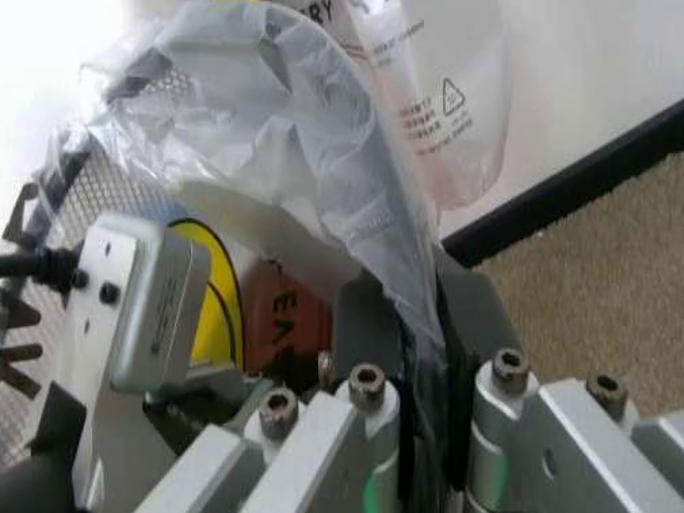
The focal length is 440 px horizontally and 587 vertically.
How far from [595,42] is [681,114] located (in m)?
0.13

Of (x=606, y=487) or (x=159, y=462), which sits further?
(x=159, y=462)

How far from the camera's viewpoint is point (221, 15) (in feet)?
0.45

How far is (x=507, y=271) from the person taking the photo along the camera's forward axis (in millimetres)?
519

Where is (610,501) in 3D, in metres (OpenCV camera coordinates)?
(0.038, 0.026, 0.060)

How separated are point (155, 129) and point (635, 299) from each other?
0.45m

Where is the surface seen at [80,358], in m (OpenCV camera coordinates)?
(-0.084, 0.025, 0.143)

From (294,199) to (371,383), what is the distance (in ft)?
0.17

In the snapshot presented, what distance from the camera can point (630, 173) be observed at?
0.48 metres

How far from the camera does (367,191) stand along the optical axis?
0.11 meters

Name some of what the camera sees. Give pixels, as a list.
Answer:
- mesh [7, 288]

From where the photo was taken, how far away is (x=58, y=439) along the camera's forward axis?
0.448 ft

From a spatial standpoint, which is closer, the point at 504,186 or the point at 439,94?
the point at 439,94

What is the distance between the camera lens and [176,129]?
0.503ft

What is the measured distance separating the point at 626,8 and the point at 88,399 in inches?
18.57

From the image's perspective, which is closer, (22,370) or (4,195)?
(22,370)

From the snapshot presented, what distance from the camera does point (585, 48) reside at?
1.352 feet

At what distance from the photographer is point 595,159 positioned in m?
0.47
